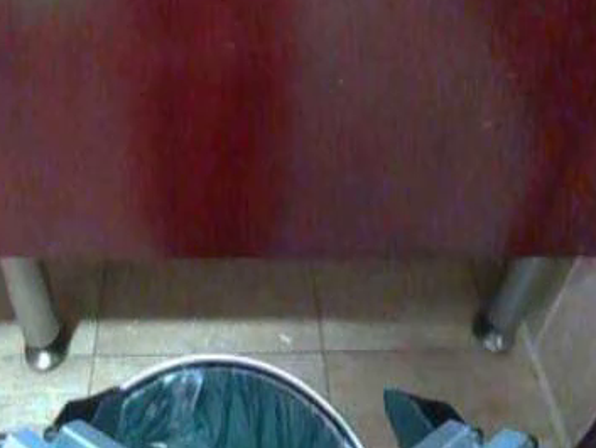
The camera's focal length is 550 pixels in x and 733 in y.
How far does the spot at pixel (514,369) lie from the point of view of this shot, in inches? 30.4 in
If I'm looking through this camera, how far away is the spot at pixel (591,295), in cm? 66.4 cm
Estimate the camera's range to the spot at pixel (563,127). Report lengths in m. 0.510 m
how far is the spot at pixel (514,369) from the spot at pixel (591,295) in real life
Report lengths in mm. 144 mm
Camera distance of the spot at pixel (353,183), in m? 0.516 m
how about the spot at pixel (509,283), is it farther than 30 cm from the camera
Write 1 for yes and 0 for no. 1
